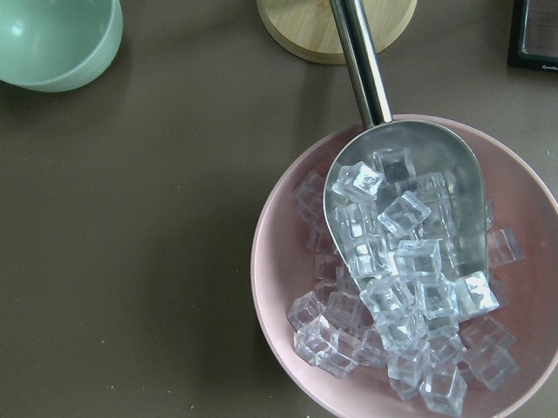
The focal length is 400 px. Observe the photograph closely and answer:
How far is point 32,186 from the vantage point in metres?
0.38

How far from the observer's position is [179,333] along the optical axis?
0.35 meters

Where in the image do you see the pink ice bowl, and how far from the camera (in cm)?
(287,286), 30.8 cm

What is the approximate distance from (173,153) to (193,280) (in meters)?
0.12

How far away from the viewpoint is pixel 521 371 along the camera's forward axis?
0.25m

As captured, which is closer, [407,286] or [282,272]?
[407,286]

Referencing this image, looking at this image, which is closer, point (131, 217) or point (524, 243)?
point (524, 243)

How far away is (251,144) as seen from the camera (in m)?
0.37

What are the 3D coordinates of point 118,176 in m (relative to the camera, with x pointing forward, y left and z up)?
(0.376, 0.151, 0.029)

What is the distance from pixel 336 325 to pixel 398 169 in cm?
11.9

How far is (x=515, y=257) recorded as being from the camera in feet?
0.93

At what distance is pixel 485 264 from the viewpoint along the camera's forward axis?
254 mm

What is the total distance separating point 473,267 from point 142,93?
1.054 ft

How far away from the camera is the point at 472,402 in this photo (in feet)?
0.83

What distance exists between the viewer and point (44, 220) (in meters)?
0.38

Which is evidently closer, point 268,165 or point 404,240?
point 404,240

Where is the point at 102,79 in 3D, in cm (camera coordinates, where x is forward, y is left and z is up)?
(39.1, 17.2, 12.4)

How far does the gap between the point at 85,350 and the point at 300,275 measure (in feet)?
0.67
